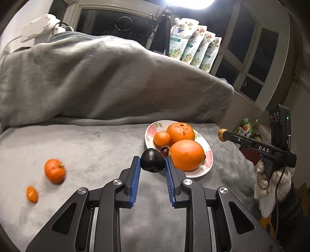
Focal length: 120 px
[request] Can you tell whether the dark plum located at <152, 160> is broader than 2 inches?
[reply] No
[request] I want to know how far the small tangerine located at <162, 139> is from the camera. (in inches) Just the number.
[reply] 10
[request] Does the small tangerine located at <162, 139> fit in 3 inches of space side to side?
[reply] Yes
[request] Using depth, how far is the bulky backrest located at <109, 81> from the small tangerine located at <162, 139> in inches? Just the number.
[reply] 7
